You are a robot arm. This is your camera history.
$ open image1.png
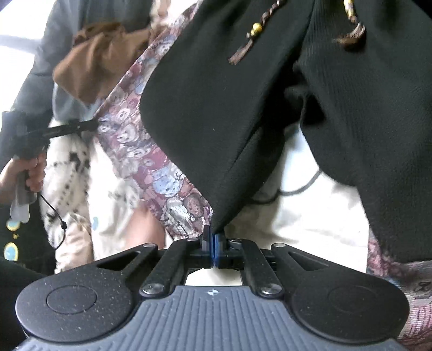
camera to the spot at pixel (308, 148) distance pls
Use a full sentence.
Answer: The spot at pixel (308, 148) is at a depth of 0.151 m.
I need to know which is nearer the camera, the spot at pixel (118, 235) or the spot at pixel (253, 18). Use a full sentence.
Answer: Between the spot at pixel (118, 235) and the spot at pixel (253, 18), the lens is nearest to the spot at pixel (253, 18).
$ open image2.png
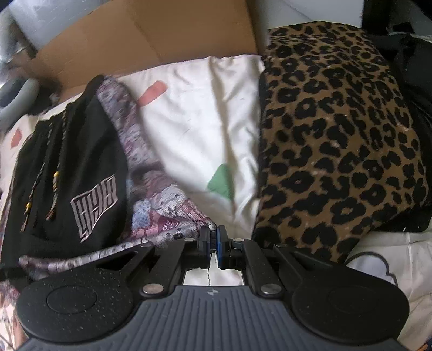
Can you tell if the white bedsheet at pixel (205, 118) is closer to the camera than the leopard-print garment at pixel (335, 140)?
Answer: no
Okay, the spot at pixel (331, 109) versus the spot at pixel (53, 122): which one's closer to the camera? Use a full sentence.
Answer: Between the spot at pixel (331, 109) and the spot at pixel (53, 122), the one that comes first in depth is the spot at pixel (331, 109).
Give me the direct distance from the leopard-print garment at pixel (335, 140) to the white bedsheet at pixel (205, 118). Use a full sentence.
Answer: The distance from the leopard-print garment at pixel (335, 140) to the white bedsheet at pixel (205, 118) is 0.173 m.
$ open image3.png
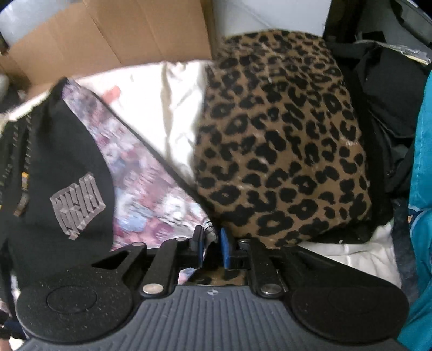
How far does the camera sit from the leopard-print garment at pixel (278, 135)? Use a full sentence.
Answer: The depth of the leopard-print garment at pixel (278, 135) is 0.183 m.
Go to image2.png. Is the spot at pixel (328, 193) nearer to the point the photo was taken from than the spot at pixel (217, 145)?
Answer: yes
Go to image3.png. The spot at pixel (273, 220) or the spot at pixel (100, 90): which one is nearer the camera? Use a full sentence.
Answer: For the spot at pixel (273, 220) versus the spot at pixel (100, 90), closer to the camera is the spot at pixel (273, 220).
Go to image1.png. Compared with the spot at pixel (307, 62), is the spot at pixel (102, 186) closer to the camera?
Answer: no
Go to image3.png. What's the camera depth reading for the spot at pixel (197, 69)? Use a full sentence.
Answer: The estimated depth of the spot at pixel (197, 69) from the camera is 0.311 m.
